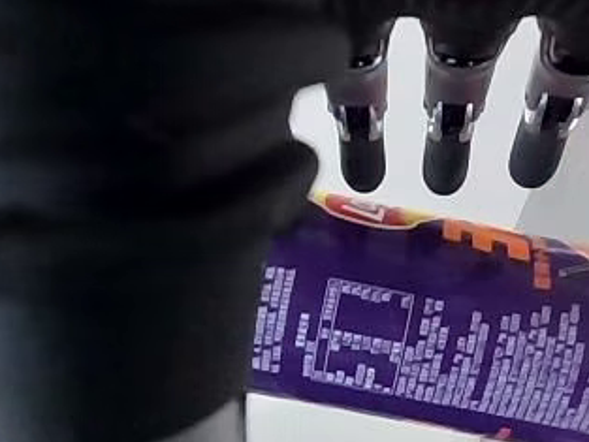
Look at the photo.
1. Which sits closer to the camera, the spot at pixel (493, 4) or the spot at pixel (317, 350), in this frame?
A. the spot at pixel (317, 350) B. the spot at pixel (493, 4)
B
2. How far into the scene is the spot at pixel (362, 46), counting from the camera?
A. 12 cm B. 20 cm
A
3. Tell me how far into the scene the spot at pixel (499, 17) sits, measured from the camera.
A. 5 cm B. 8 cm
B
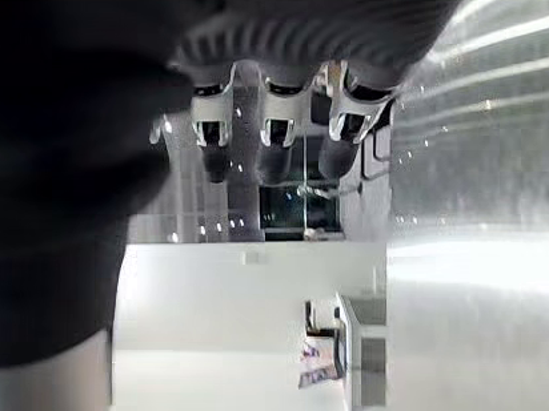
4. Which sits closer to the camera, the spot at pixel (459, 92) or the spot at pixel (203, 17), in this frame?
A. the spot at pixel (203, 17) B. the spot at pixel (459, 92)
A
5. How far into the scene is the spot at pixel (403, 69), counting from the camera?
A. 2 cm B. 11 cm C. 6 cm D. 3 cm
B
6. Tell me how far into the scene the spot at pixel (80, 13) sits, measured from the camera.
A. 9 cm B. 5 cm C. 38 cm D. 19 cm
B
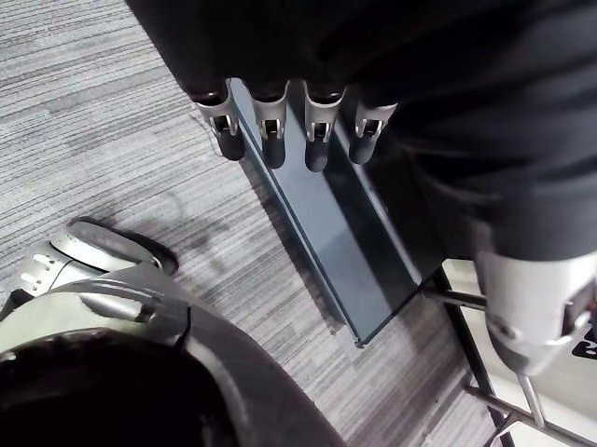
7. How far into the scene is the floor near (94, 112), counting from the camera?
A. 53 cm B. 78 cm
A
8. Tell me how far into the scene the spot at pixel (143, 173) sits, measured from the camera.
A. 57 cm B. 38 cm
A
